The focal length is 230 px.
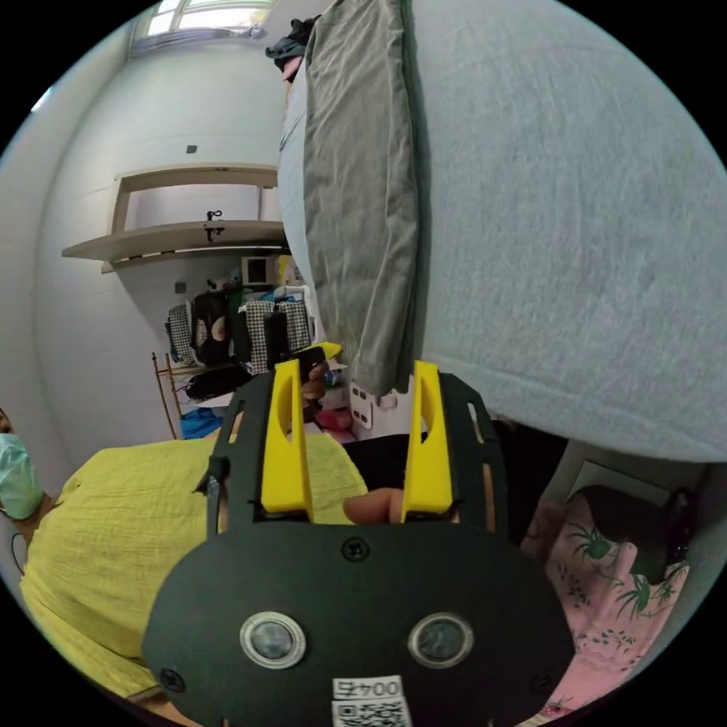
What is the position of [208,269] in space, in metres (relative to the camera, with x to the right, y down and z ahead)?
(-2.094, -1.280, 2.562)

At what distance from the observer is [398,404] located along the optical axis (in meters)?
2.39

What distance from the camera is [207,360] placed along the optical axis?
2369 millimetres

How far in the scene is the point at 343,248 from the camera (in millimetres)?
447

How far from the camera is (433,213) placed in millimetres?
269

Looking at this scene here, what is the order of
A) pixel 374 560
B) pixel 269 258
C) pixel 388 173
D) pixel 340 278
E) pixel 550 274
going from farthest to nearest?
pixel 269 258
pixel 340 278
pixel 388 173
pixel 550 274
pixel 374 560

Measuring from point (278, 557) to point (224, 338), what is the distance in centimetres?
281.4

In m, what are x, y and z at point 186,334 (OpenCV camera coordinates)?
(-2.077, -0.352, 2.231)

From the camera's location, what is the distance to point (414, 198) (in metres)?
0.28

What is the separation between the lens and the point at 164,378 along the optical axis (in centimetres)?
247.2

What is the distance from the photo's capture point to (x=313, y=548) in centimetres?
4.3

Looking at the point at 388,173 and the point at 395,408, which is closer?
the point at 388,173

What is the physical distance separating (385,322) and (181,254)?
350.4 cm

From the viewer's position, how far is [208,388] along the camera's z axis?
242.8 cm

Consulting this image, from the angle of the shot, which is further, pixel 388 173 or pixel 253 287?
pixel 253 287

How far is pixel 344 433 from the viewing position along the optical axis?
327.1 centimetres

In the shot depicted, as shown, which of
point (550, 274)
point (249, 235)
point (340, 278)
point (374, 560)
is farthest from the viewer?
point (249, 235)

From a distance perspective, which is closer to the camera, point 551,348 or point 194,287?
point 551,348

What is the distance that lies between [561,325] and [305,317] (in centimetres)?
207.8

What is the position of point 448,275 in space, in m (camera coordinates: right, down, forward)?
(0.108, -0.113, 0.273)

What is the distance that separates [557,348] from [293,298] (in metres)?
2.25

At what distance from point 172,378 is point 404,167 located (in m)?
3.42

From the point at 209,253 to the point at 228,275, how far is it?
1.597ft
